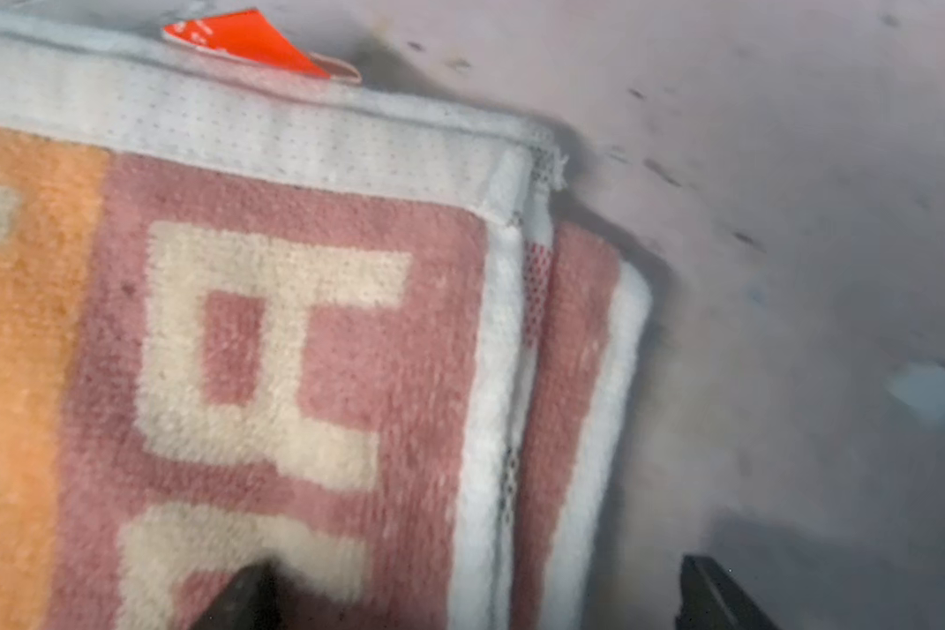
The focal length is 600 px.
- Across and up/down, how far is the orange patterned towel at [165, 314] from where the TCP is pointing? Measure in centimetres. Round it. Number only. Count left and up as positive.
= +5, +4
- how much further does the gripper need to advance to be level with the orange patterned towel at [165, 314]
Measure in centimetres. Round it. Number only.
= 2
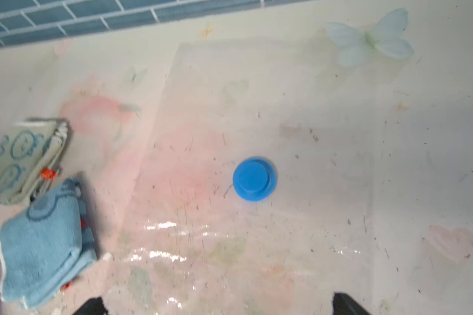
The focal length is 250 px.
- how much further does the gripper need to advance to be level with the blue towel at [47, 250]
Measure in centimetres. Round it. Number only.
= 19
